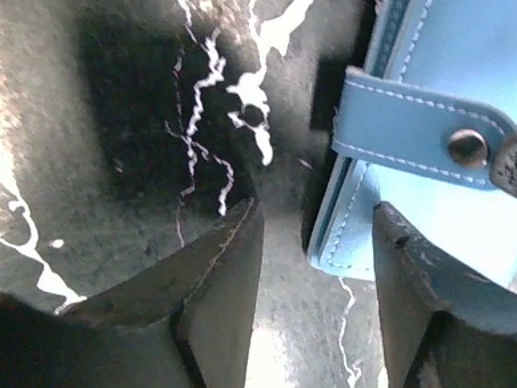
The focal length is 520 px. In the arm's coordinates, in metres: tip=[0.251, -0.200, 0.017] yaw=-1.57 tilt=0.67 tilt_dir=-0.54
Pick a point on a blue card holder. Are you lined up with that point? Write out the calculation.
Blue card holder: pixel (496, 34)
Where the gripper would land if lowered vertically: (303, 200)
Gap right in the image ~ 0.046 m
Gap up in the image ~ 0.051 m
Image right, in the arm's axes = (cos(yaw), sin(yaw)) = (cos(-1.57), sin(-1.57)) = (0.001, -1.000)
Image up, in the arm's axes = (-sin(yaw), cos(yaw)) = (1.000, 0.001)
Move = gap right * image right + gap up * image up = 0.046 * (0.001, -1.000) + 0.051 * (1.000, 0.001) = (0.051, -0.046) m
New position = tip + move = (0.251, -0.200) + (0.051, -0.046) = (0.302, -0.246) m
Distance to move = sqrt(0.051**2 + (-0.046)**2) = 0.069 m
Lined up (within 0.02 m)? 0.069 >= 0.02, so no
